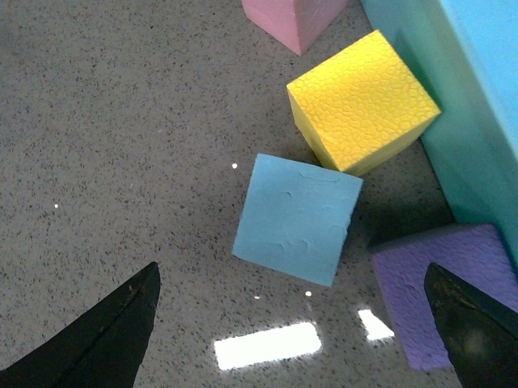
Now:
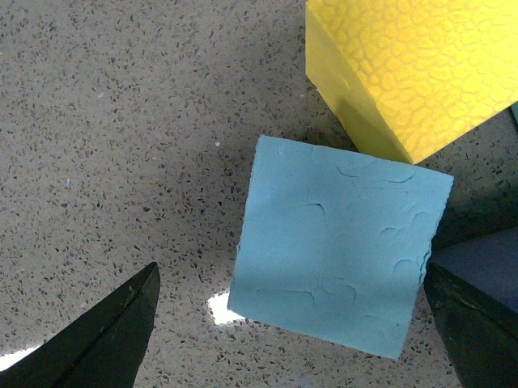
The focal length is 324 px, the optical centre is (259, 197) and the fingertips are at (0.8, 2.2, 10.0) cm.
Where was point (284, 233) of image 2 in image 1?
[268, 208]
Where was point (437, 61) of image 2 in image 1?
[353, 117]
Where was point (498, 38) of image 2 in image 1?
[383, 108]
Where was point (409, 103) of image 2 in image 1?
[338, 138]
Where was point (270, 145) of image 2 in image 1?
[263, 158]
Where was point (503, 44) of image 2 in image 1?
[386, 111]
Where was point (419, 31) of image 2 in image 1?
[344, 102]
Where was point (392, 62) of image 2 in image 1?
[329, 117]
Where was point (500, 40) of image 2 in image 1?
[385, 109]
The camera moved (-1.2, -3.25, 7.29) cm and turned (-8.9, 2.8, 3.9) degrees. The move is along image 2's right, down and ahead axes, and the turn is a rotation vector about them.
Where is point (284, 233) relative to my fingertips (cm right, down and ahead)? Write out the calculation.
In image 1: (268, 208)
Lens distortion: small
Corrected for the turn = (268, 208) rotated by (8.9, -2.8, -3.9) degrees = (251, 157)
Shift in y = 157 - 233 = -76 px
Pixels from centre = 157 - 197 = -40 px
Depth = (focal length · move down - pixels from centre · move ahead) / shift = (324 · (-3.25) - (-40) · 7.29) / (-76) = (-1053 - (-291.6)) / (-76) = -761.4 / (-76) = 10.0 cm
Right of the camera = (x - centre x) · depth / focal length = (284 - 259) · 10.0 / 324 = 0.8 cm
Down from the camera = (y - centre y) · depth / focal length = (233 - 197) · 10.0 / 324 = 1.1 cm
From the fingertips = (right, down, depth) - fingertips = (0.8, 1.1, 10.0) - (0.8, 2.2, 10.0) = (0.0, -1.1, 0.0) cm
Would closing now pinch that exact spot? maybe
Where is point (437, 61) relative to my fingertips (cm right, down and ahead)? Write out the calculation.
In image 1: (353, 117)
Lens distortion: small
Corrected for the turn = (353, 117) rotated by (8.9, -2.8, -3.9) degrees = (333, 56)
Shift in x = 333 - 437 = -104 px
Pixels from centre = 333 - 259 = 74 px
Depth = (focal length · move right - pixels from centre · move ahead) / shift = (324 · (-1.2) - 74 · 7.29) / (-104) = (-388.8 - 539.46) / (-104) = -928.26 / (-104) = 8.9 cm
Right of the camera = (x - centre x) · depth / focal length = (437 - 259) · 8.9 / 324 = 4.9 cm
Down from the camera = (y - centre y) · depth / focal length = (61 - 197) · 8.9 / 324 = -3.7 cm
From the fingertips = (right, down, depth) - fingertips = (4.9, -3.7, 8.9) - (0.8, 2.2, 10.0) = (4.1, -5.9, -1.1) cm
Would closing now pinch that exact spot? no
